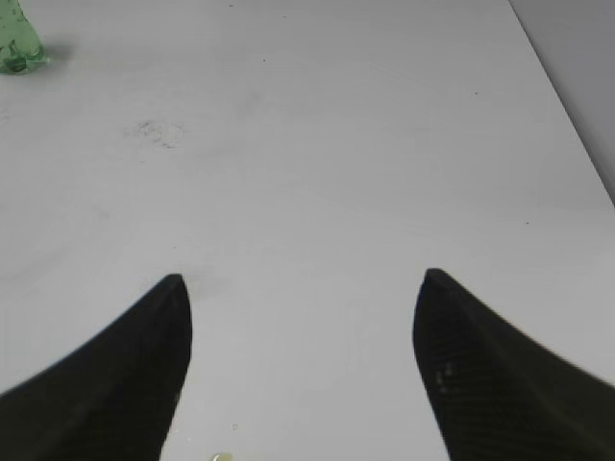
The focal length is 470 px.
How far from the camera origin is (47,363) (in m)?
0.333

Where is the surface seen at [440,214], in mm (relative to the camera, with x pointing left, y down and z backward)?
(-114, 1, -410)

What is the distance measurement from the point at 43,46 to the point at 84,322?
38.4 centimetres

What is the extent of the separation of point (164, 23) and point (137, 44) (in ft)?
0.167

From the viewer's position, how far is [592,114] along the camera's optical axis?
18.64 inches

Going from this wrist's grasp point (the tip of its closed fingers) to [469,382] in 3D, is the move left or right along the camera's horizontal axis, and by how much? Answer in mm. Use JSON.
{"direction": "right", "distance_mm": 32}

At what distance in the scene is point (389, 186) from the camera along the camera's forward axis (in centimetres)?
42.9

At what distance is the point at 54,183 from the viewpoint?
434mm

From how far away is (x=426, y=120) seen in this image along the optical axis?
482mm

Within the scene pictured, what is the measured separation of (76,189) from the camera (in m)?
0.430

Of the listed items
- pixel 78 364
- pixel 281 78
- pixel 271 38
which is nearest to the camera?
pixel 78 364

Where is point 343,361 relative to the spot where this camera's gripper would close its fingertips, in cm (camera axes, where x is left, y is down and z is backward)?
(-2.5, 7.9, -21.2)

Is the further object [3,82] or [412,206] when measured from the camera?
[3,82]

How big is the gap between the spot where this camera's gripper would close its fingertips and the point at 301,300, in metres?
0.244

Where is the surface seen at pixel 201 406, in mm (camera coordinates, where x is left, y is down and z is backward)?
(72, 129, -316)

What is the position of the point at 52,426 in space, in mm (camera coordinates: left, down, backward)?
(33, 27, -60)

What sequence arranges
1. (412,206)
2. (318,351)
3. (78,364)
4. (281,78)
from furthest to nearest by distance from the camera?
(281,78) → (412,206) → (318,351) → (78,364)

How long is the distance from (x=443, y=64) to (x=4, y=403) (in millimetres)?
546

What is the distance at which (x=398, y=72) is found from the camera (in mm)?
531

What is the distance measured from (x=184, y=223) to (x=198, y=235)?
0.019 m

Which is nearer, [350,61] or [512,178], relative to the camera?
[512,178]

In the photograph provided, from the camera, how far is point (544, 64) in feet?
1.814

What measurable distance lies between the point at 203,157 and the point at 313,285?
6.85 inches

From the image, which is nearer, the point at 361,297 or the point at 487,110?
the point at 361,297

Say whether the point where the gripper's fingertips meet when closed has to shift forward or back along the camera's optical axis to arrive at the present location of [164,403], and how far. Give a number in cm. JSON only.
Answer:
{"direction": "back", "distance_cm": 2.2}

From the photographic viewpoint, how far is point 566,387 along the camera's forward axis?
0.072 meters

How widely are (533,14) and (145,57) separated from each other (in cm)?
46.6
